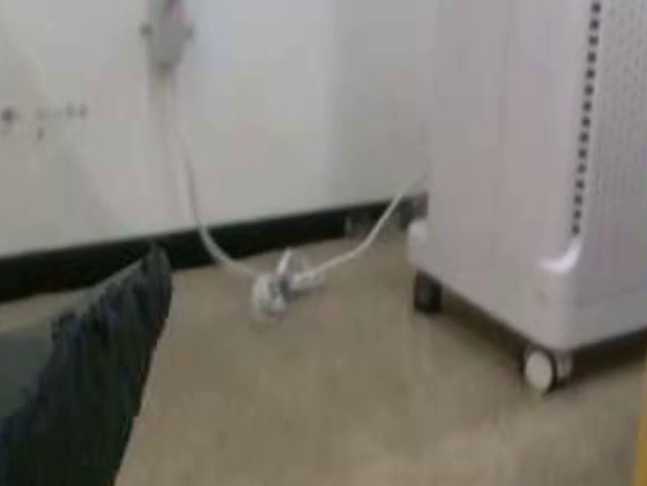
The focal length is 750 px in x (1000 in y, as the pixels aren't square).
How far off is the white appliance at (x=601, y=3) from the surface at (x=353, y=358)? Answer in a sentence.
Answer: Taking depth into account, the surface at (x=353, y=358) and the white appliance at (x=601, y=3) are 37.5 cm apart.
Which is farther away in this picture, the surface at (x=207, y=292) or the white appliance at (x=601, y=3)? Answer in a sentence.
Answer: Between the surface at (x=207, y=292) and the white appliance at (x=601, y=3), the greater distance from the camera belongs to the surface at (x=207, y=292).
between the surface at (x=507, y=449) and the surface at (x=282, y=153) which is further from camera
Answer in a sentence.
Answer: As for the surface at (x=507, y=449) and the surface at (x=282, y=153), the farther away is the surface at (x=282, y=153).
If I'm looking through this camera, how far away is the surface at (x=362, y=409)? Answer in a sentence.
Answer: The surface at (x=362, y=409) lies at roughly 72.0 cm from the camera.
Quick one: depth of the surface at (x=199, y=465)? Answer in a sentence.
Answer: The surface at (x=199, y=465) lies at roughly 64.0 cm from the camera.
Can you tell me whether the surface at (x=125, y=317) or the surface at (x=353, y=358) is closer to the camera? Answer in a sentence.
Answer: Checking the surface at (x=125, y=317) against the surface at (x=353, y=358), the one with less depth is the surface at (x=125, y=317).
